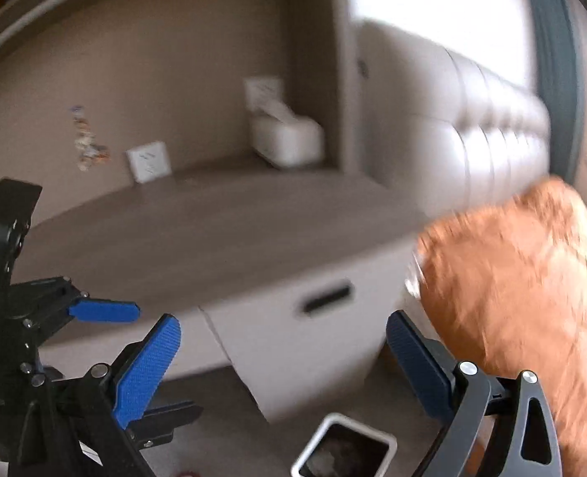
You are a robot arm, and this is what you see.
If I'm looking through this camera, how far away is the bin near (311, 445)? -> 463 millimetres
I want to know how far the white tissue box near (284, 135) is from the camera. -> 450 millimetres
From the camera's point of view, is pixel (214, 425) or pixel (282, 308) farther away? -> Pixel (214, 425)
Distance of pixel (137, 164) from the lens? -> 499 millimetres
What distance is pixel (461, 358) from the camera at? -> 451 millimetres
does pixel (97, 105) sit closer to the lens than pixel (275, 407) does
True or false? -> True
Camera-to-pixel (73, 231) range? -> 372 millimetres
